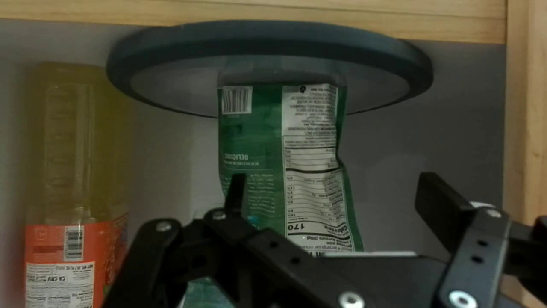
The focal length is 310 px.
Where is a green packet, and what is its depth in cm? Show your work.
Position in the image: (280, 120)
Endpoints: (219, 176), (342, 163)
Span in pixels = sqrt((342 - 219)**2 + (176 - 163)**2) = 124 px
Real span ~ 10.1 cm
Depth = focal length * real span / span in pixels = 310 * 10.1 / 124 = 25.2 cm
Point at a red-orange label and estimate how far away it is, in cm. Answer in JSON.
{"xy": [74, 253], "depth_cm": 28.2}
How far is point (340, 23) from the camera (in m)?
0.20
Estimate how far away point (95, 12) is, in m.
0.20
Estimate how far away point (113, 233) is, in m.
0.31
